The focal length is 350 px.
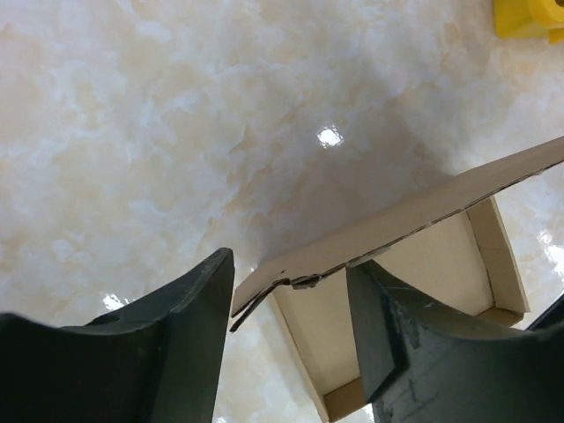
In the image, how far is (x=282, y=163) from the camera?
285mm

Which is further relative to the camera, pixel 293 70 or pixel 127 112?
pixel 293 70

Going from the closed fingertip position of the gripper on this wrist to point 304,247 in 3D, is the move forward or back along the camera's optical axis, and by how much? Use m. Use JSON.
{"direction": "forward", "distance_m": 0.140}

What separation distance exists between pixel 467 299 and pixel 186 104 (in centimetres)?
30.5

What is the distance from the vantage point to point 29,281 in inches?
9.90

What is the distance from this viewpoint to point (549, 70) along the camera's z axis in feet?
1.088

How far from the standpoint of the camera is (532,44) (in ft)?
1.072

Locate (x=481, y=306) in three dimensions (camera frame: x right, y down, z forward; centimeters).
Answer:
(18.6, 9.0, 32.6)

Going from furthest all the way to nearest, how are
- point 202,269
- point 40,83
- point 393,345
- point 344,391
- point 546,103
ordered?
point 546,103 → point 344,391 → point 40,83 → point 202,269 → point 393,345

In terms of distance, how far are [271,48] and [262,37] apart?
1.2cm

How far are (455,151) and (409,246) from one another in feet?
0.321

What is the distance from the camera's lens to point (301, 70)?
0.285 m

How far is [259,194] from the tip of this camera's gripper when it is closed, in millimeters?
139

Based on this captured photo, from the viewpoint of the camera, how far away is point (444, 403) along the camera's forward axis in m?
0.060

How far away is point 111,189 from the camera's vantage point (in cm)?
26.0

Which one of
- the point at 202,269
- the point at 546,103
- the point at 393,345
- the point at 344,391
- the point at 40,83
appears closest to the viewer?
the point at 393,345

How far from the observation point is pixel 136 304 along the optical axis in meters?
0.088

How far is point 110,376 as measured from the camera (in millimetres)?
55

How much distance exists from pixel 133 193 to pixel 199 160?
0.184ft

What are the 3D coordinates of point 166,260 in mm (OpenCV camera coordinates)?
(-94, 38, 270)

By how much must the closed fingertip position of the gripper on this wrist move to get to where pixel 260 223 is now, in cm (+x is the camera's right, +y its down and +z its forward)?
(-2.2, -1.0, 13.4)

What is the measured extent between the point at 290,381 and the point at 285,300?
70 millimetres

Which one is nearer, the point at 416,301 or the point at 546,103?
the point at 416,301

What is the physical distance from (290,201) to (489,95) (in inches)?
8.47

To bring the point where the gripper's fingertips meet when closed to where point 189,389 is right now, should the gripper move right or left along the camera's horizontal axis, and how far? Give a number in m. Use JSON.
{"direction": "left", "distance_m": 0.025}

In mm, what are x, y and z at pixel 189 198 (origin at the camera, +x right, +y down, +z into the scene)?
(-77, -11, 271)

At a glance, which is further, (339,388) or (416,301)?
(339,388)
